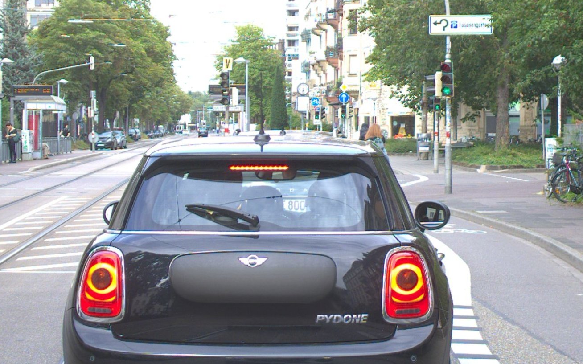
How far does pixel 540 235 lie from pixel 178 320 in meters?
15.1

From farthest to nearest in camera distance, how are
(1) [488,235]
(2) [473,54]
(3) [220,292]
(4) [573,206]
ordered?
(2) [473,54]
(4) [573,206]
(1) [488,235]
(3) [220,292]

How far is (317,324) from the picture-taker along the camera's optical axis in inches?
244

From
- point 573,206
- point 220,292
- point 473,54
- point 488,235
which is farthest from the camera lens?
point 473,54

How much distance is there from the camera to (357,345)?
6.22 metres

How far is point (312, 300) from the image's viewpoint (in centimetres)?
623

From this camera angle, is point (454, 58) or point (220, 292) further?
point (454, 58)

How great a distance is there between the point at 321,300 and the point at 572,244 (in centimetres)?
1320

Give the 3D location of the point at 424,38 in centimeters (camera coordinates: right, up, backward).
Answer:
(510, 544, -5831)

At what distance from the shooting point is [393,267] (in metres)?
6.23

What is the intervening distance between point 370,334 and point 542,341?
518cm

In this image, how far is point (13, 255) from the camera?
1831 cm

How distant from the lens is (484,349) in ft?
34.8

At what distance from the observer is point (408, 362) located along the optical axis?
20.1 ft

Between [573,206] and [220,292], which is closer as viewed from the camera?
[220,292]

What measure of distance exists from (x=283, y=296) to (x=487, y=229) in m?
16.8

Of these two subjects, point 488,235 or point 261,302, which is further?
point 488,235

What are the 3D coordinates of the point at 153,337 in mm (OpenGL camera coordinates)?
(-559, -627, -6228)

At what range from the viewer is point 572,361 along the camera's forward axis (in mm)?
10157

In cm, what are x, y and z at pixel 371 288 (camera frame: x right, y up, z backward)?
(32, -43, -620)

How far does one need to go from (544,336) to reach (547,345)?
439mm

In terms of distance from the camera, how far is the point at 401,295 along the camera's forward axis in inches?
243

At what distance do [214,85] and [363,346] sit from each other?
58.1 m
